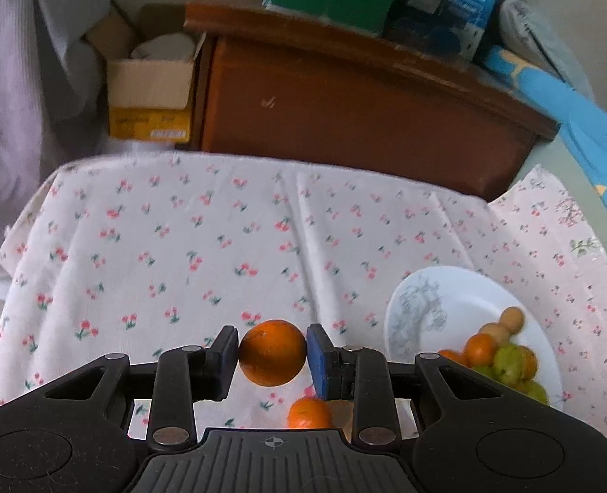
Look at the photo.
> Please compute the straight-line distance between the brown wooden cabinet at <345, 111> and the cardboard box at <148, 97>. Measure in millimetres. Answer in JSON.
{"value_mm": 272}
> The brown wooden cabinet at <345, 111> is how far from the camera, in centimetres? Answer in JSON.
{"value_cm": 36}
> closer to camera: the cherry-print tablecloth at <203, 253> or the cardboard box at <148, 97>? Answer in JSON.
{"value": "cherry-print tablecloth"}
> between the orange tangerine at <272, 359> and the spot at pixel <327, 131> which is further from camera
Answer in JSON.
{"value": "spot at pixel <327, 131>"}
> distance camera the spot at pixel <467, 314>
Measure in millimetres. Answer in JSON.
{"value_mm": 300}
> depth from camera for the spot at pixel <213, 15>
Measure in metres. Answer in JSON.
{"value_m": 0.26}
